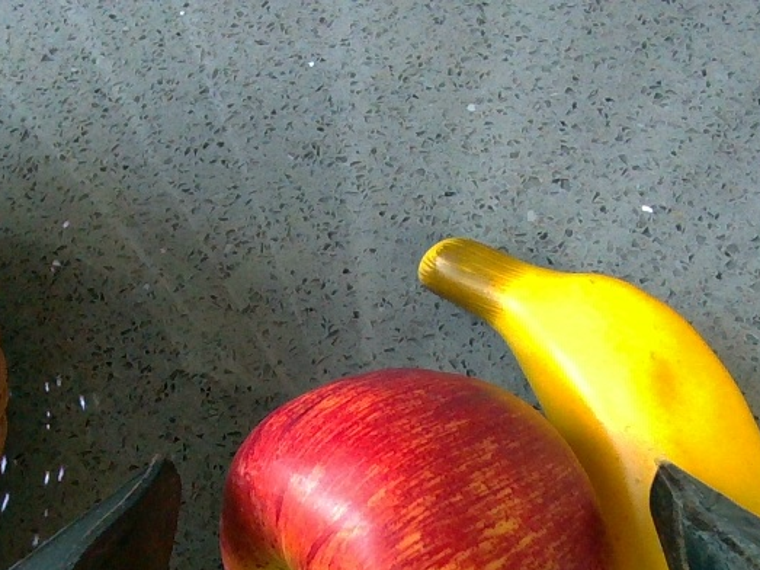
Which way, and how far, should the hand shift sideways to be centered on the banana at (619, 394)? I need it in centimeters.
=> 4.9 to the right
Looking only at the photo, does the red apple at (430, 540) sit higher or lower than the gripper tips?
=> lower
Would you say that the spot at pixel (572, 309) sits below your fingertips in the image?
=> no
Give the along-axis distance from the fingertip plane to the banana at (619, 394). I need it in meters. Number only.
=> 0.029
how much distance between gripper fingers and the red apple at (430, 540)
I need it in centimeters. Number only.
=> 2.3
